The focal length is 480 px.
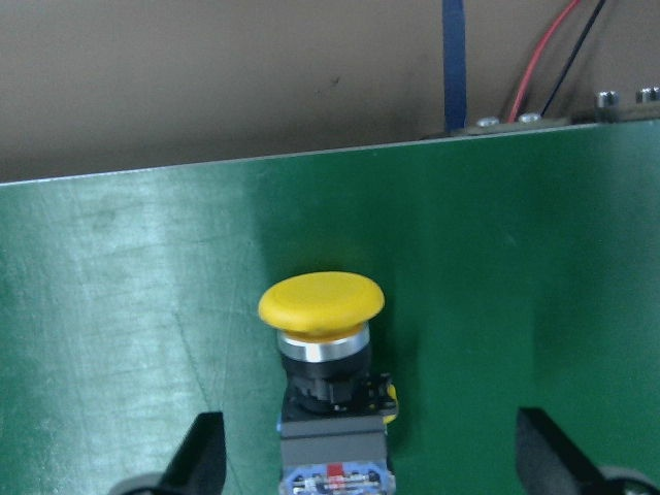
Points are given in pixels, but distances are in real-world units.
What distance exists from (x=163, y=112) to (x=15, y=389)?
0.132 metres

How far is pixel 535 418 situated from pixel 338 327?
0.202 feet

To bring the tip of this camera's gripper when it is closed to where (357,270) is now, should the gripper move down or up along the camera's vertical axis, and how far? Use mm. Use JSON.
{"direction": "up", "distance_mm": 49}

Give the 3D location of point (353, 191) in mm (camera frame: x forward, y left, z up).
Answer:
(164, -7, 19)

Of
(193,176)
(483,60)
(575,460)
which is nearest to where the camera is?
(575,460)

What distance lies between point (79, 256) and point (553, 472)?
6.41 inches

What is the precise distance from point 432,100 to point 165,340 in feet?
0.516

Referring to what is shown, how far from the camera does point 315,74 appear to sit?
22.3cm

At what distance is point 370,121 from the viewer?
227 millimetres

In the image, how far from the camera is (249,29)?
0.220 meters

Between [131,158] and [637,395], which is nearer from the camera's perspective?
[637,395]

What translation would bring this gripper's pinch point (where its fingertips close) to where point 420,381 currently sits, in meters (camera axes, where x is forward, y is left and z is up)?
(0.018, -0.021, 0.008)

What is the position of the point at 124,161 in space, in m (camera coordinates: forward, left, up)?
(0.231, 0.100, 0.042)

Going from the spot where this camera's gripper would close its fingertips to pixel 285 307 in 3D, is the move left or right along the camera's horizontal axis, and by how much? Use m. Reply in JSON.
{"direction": "left", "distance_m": 0.026}

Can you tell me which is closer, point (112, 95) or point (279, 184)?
point (279, 184)

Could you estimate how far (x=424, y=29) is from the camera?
0.719 feet

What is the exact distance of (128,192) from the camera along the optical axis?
16.5 cm

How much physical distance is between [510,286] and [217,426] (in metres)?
0.109

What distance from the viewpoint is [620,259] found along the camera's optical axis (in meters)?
0.169

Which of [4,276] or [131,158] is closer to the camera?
[4,276]

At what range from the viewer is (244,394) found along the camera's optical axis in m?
0.179

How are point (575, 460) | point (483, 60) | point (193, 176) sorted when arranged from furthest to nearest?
point (483, 60)
point (193, 176)
point (575, 460)

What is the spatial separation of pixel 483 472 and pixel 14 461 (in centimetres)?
18.1

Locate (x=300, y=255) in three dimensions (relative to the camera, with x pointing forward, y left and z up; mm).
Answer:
(169, 11, -3)

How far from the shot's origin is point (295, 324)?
0.147m

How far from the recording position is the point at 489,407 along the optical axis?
0.180 m

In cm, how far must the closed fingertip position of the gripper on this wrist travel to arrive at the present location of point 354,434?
1.1
